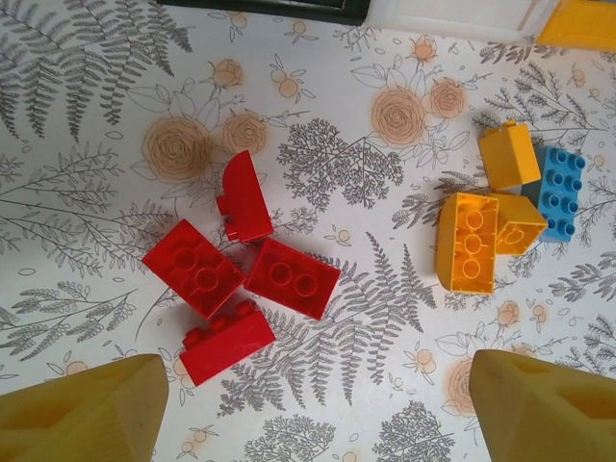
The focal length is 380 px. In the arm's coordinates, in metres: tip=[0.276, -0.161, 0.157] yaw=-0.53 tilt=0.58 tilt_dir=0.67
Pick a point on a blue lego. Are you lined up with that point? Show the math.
Blue lego: pixel (552, 194)
Going straight down, the gripper lands at: (268, 313)
Offset right in the image ≈ 0.195 m
Offset up in the image ≈ 0.071 m
Image right, in the arm's axes = (cos(yaw), sin(yaw)) = (cos(-0.53), sin(-0.53)) = (0.863, -0.506)
Image up, in the arm's axes = (-sin(yaw), cos(yaw)) = (0.506, 0.863)
Move = offset right · image right + offset up · image up = 0.195 · (0.863, -0.506) + 0.071 · (0.506, 0.863) = (0.204, -0.037) m
Goal = tip + move = (0.276, -0.161) + (0.204, -0.037) = (0.480, -0.198) m
Distance to move = √(0.204² + (-0.037)²) = 0.207 m
Lined up (within 0.02 m)? 0.207 ≥ 0.02, so no
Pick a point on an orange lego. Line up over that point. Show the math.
Orange lego: pixel (467, 223)
Going straight down, the gripper lands at: (268, 313)
Offset right in the image ≈ 0.129 m
Offset up in the image ≈ 0.051 m
Image right, in the arm's axes = (cos(yaw), sin(yaw)) = (cos(-0.53), sin(-0.53)) = (0.863, -0.506)
Image up, in the arm's axes = (-sin(yaw), cos(yaw)) = (0.506, 0.863)
Move = offset right · image right + offset up · image up = 0.129 · (0.863, -0.506) + 0.051 · (0.506, 0.863) = (0.137, -0.021) m
Goal = tip + move = (0.276, -0.161) + (0.137, -0.021) = (0.413, -0.182) m
Distance to move = √(0.137² + (-0.021)²) = 0.139 m
Lined up before moving (within 0.02 m)? 0.139 ≥ 0.02, so no
